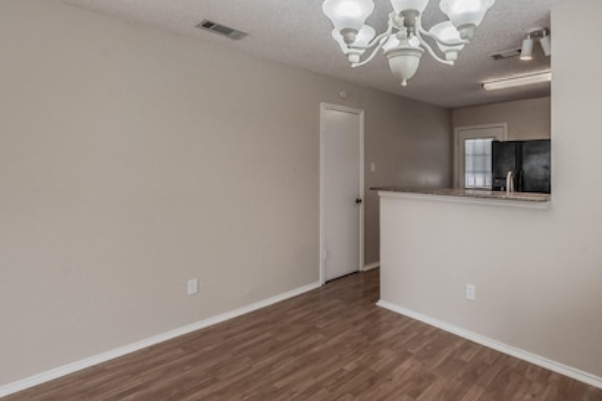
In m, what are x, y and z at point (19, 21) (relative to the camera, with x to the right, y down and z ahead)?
(-1.68, -1.12, 2.33)

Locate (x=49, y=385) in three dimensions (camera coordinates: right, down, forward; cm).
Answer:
(-152, 113, 254)

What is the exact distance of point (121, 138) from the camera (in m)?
2.72

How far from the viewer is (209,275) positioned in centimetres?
321

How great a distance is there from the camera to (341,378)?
89.7 inches

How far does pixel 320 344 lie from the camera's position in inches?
107

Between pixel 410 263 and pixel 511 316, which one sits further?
pixel 410 263

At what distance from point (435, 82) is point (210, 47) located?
2.61 metres

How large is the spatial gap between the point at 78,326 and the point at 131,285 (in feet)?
1.21

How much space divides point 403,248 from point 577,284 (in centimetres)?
142

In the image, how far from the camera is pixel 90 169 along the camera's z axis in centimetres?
263

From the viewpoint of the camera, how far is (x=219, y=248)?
3.25 metres

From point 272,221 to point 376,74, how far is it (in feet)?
6.56

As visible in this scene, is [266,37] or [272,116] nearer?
[266,37]

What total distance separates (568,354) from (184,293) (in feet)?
9.46

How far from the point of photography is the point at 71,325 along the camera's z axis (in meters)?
2.66

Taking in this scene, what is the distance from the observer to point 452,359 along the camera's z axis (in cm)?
237

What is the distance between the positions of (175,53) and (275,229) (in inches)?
71.5

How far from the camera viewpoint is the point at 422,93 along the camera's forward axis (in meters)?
4.51

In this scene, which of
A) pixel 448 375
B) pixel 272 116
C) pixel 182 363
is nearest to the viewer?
pixel 448 375

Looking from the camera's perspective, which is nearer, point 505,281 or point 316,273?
point 505,281

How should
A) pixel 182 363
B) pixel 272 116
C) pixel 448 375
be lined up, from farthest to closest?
pixel 272 116, pixel 182 363, pixel 448 375

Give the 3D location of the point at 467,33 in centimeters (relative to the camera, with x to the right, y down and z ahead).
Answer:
(68, -68, 123)
